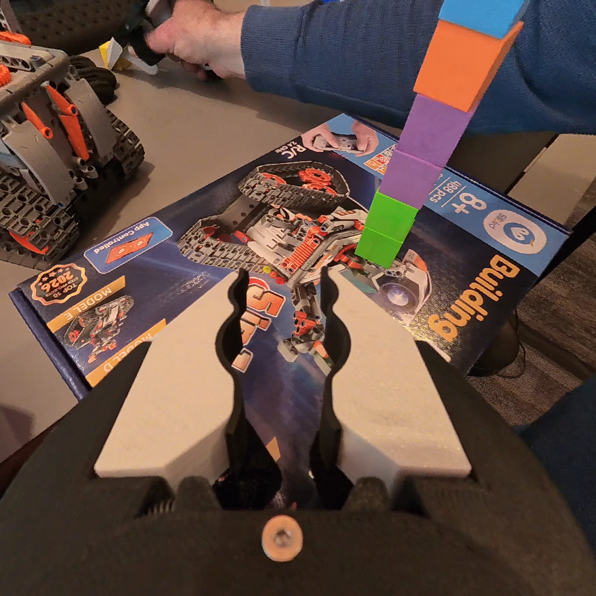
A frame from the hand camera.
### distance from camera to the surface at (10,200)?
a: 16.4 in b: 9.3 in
b

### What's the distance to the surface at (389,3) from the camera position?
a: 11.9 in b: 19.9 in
a

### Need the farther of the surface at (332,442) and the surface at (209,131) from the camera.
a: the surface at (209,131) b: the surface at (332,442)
a

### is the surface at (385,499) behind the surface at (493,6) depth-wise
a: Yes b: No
b

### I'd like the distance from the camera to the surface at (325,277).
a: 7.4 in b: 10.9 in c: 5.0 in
c

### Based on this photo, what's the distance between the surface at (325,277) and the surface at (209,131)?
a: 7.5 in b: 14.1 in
b

